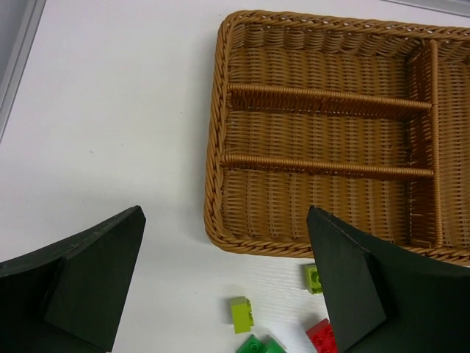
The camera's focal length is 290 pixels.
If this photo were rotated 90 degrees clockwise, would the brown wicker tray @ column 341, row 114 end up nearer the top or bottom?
bottom
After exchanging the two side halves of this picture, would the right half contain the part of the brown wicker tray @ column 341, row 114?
no
